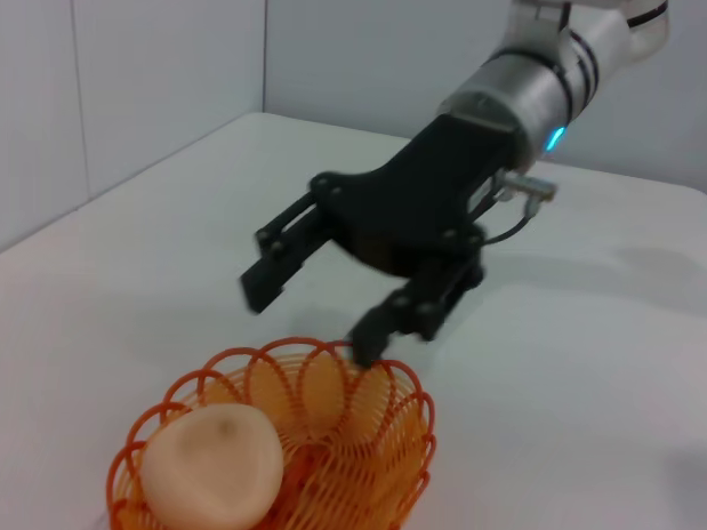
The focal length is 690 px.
Is the point at (x=562, y=206) set back farther from the camera than the basket at (x=330, y=451)? Answer in JSON.
Answer:
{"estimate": true}
